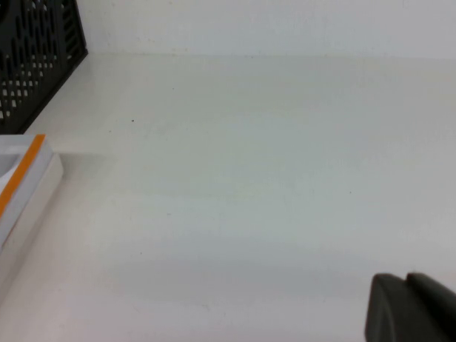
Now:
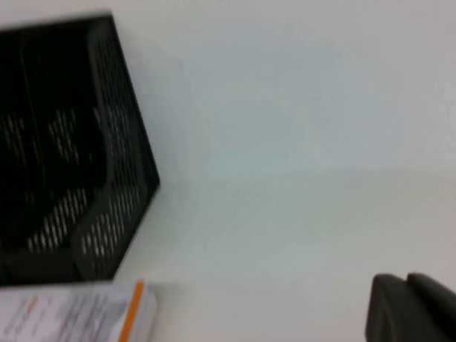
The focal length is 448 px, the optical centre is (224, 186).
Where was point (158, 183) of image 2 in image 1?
[85, 51]
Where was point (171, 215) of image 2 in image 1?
[95, 86]
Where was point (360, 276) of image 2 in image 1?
[308, 157]
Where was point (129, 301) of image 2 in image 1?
[24, 154]
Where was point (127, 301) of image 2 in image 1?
[21, 154]
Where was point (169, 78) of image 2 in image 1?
out of view
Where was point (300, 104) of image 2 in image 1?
out of view
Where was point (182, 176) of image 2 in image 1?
[114, 49]
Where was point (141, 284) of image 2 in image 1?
[40, 138]
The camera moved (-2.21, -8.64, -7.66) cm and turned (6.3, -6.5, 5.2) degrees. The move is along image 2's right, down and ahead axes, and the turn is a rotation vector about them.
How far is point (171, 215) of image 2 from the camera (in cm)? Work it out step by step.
In image 1: (95, 86)
Lens distortion: small
Corrected for the turn = (95, 86) rotated by (-6.3, 6.5, -5.2) degrees = (144, 148)
Parallax in y = 148 - 215 = -67 px
Pixels from centre = 148 - 186 = -38 px
Depth = (focal length · move down - pixels from centre · move ahead) / parallax = (448 · (-8.64) - (-38) · (-7.66)) / (-67) = (-3870.72 - 291.08) / (-67) = -4161.8 / (-67) = 62.1 cm
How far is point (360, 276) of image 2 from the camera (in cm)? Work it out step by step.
In image 1: (308, 157)
Lens distortion: small
Corrected for the turn = (308, 157) rotated by (-6.3, 6.5, -5.2) degrees = (361, 196)
Parallax in y = 196 - 276 = -80 px
Pixels from centre = 196 - 186 = 10 px
Depth = (focal length · move down - pixels from centre · move ahead) / parallax = (448 · (-8.64) - 10 · (-7.66)) / (-80) = (-3870.72 - (-76.6)) / (-80) = -3794.12 / (-80) = 47.4 cm
